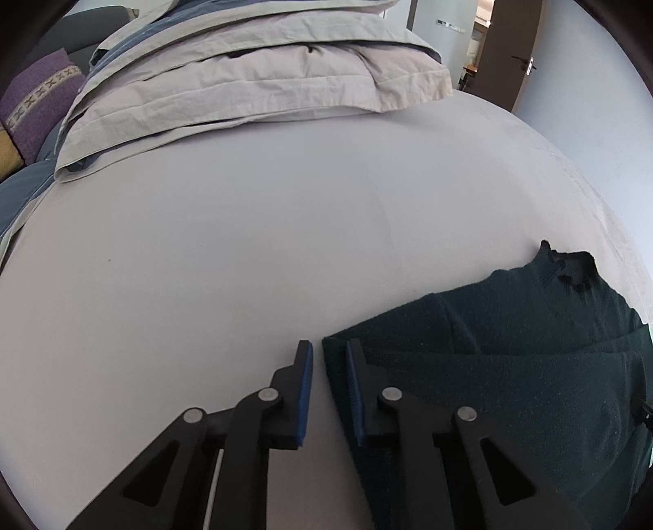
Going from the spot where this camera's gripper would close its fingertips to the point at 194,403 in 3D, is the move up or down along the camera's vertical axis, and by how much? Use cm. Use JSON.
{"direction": "down", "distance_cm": 3.3}

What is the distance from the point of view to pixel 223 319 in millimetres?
142

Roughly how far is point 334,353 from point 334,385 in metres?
0.02

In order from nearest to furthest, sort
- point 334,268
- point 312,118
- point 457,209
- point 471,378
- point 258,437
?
point 258,437
point 471,378
point 334,268
point 457,209
point 312,118

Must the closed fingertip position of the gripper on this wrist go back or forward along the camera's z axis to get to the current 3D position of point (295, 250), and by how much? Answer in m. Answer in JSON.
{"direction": "forward", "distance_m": 0.045}

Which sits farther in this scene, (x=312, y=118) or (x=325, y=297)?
(x=312, y=118)

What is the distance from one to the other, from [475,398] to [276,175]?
0.814 feet

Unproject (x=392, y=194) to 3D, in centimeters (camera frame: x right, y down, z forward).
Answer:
(6.3, -8.2, 22.4)

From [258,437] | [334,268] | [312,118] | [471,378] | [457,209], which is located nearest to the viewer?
[258,437]

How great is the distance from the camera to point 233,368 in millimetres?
126

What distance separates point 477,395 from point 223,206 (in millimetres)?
238

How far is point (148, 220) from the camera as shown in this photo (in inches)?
7.28

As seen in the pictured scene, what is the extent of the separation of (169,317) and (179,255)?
0.05m

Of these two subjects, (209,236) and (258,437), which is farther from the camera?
(209,236)

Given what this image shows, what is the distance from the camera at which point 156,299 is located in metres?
0.14

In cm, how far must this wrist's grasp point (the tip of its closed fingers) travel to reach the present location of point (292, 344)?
2.0

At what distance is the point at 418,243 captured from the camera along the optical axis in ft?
0.62

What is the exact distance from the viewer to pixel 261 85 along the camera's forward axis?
263 millimetres

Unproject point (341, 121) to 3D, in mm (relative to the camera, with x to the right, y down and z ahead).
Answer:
(23, -235, 317)

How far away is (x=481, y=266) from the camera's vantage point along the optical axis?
0.18 metres

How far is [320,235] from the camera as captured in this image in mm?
186

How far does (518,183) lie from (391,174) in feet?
0.83

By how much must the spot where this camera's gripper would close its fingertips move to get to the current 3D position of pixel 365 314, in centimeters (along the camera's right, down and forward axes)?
(2.4, -1.3, 2.1)

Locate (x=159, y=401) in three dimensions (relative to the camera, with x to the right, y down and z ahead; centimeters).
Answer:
(-9.6, 7.0, 10.8)

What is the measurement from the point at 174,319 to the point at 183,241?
0.222 feet

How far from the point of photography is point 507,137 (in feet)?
1.40

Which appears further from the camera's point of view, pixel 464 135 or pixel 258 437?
pixel 464 135
